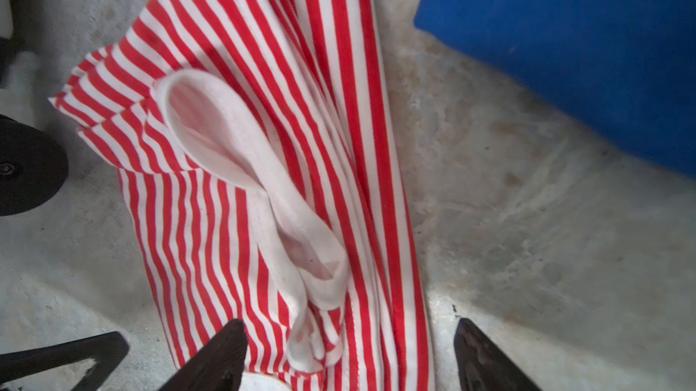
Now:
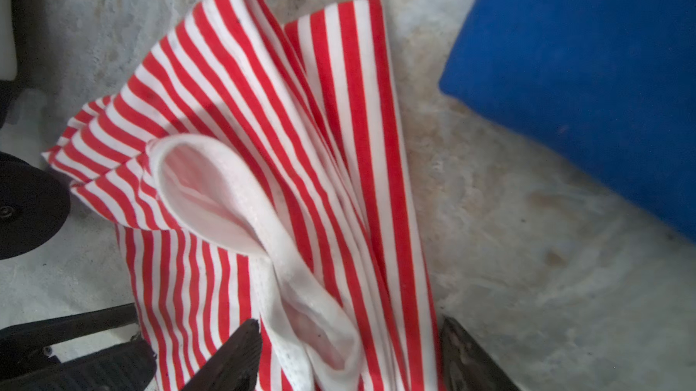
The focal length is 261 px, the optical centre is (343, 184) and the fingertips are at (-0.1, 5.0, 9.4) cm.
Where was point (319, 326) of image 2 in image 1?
[311, 249]
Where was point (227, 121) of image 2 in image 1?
[226, 63]
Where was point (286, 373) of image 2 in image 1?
[281, 294]
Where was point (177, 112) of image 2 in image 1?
[179, 56]
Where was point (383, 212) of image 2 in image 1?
[368, 146]
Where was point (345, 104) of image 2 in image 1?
[332, 45]
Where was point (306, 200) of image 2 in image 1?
[298, 135]
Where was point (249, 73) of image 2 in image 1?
[247, 14]
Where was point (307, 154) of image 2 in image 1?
[299, 89]
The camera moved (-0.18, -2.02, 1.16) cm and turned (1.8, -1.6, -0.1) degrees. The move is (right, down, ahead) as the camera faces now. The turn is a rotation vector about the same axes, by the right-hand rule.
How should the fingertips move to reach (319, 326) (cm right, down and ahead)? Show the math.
Match in image 1: (311, 249)
Lens distortion: small, but non-square pixels can throw off triangulation
Depth ≈ 9.3 cm
Right of the camera ≈ -0.8 cm
Down from the camera ≈ 4.7 cm
Offset = (right, down, depth) − fingertips = (-0.8, 4.7, 9.3) − (-0.1, 5.0, 9.4) = (-0.7, -0.3, -0.1) cm
Between the fingers? yes
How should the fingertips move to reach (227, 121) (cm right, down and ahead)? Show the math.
Match in image 1: (226, 63)
Lens distortion: small, but non-square pixels can throw off triangulation
Depth ≈ 9.6 cm
Right of the camera = (x − centre x) × depth ÷ focal length = (227 − 343) × 9.6 ÷ 261 = -4.3 cm
Down from the camera = (y − centre y) × depth ÷ focal length = (121 − 184) × 9.6 ÷ 261 = -2.3 cm
Offset = (right, down, depth) − fingertips = (-4.3, -2.3, 9.6) − (-0.1, 5.0, 9.4) = (-4.2, -7.3, 0.2) cm
Between the fingers? no
